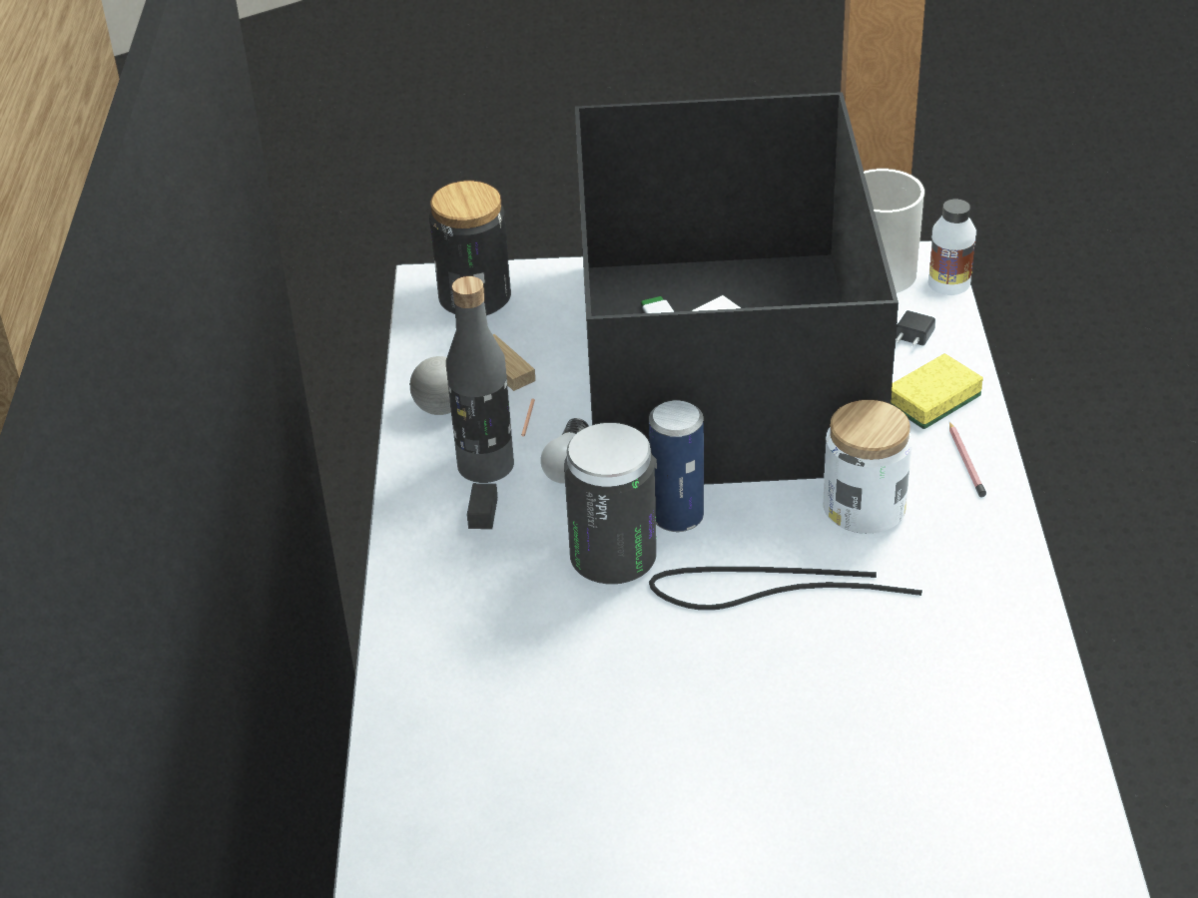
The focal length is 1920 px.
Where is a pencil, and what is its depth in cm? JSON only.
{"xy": [967, 461], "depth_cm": 198.0}
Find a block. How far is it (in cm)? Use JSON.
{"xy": [482, 506], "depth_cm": 193.5}
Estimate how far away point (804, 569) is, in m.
1.872
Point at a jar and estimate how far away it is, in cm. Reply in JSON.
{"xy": [867, 466], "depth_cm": 185.1}
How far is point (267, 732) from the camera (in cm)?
208.0
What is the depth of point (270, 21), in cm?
463.5
